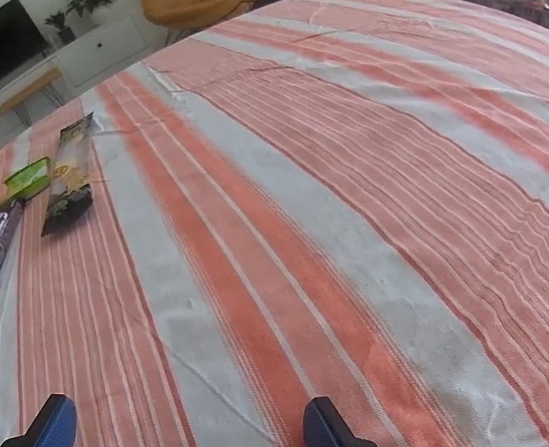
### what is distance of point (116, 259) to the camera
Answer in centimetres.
20.7

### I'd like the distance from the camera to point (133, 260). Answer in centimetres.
20.1

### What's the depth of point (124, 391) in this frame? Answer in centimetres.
14.1

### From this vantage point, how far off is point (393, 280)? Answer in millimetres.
154

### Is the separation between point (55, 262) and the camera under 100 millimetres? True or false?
false

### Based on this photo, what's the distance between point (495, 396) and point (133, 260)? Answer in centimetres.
18.7

